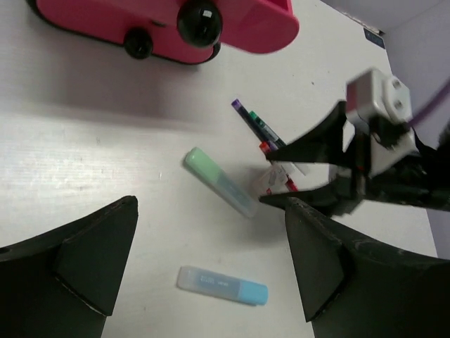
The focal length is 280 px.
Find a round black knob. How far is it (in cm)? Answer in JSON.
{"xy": [199, 20], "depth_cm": 17.3}
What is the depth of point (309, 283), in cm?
10.8
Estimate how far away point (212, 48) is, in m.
0.33
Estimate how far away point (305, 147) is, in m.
0.32
